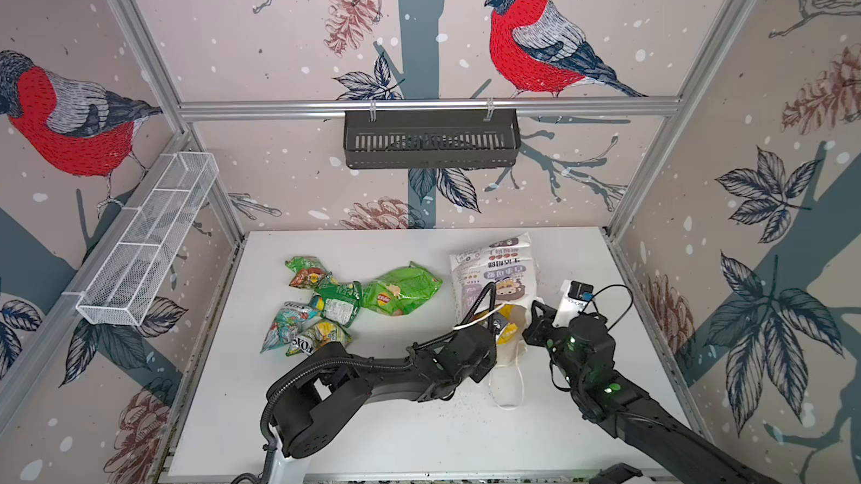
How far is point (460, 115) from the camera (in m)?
0.93
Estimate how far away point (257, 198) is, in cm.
117.2
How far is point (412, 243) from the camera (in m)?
1.24
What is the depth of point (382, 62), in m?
0.90
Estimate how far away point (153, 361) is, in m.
0.88
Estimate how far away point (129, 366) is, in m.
0.80
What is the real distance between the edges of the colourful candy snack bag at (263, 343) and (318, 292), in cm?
18.1
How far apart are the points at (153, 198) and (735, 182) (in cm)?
118.0
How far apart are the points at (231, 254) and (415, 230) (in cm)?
58.4
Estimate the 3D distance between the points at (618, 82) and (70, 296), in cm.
118.1
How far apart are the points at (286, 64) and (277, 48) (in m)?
0.04
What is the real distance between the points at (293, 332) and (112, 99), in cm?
60.3
